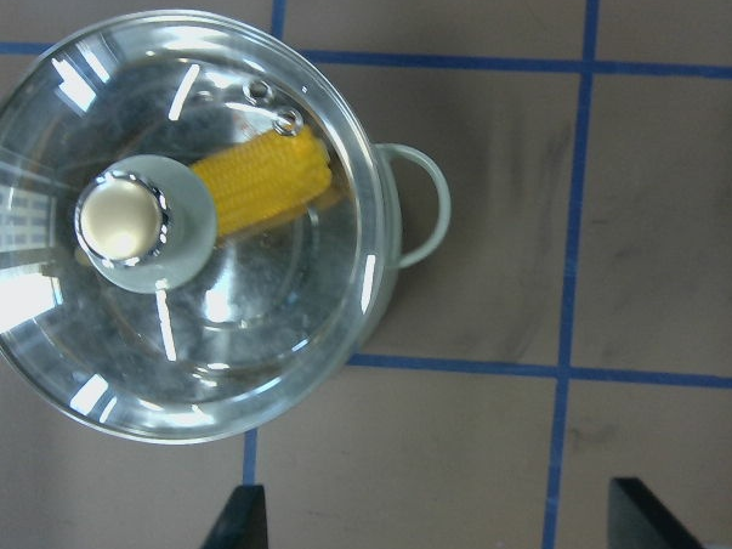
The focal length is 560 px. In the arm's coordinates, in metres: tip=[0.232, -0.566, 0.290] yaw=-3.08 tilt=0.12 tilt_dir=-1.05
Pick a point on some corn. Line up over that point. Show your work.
Corn: at (262, 179)
Where the gripper would land: (428, 364)
Gap right in the picture: about -0.100 m
Gap up in the picture: about 0.130 m
Picture right, in the arm's axes = (cos(yaw), sin(yaw)) = (cos(-3.08), sin(-3.08)) = (-0.998, -0.062)
Picture up, in the arm's axes = (-sin(yaw), cos(yaw)) = (0.062, -0.998)
Move = gap right * picture right + gap up * picture up = -0.100 * (-0.998, -0.062) + 0.130 * (0.062, -0.998) = (0.108, -0.124) m
Goal = tip + move = (0.232, -0.566) + (0.108, -0.124) = (0.340, -0.690) m
Distance to move = sqrt(0.108^2 + (-0.124)^2) = 0.164 m
Lined up before moving (within 0.02 m)? 0.164 >= 0.02, so no
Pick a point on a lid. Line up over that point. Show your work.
Lid: at (165, 330)
Where the gripper would land: (428, 364)
Gap right in the picture: about -0.184 m
Gap up in the picture: about 0.034 m
Picture right, in the arm's axes = (cos(yaw), sin(yaw)) = (cos(-3.08), sin(-3.08)) = (-0.998, -0.062)
Picture up, in the arm's axes = (-sin(yaw), cos(yaw)) = (0.062, -0.998)
Move = gap right * picture right + gap up * picture up = -0.184 * (-0.998, -0.062) + 0.034 * (0.062, -0.998) = (0.186, -0.023) m
Goal = tip + move = (0.232, -0.566) + (0.186, -0.023) = (0.418, -0.589) m
Distance to move = sqrt(0.186^2 + (-0.023)^2) = 0.187 m
Lined up before moving (within 0.02 m)? 0.187 >= 0.02, so no
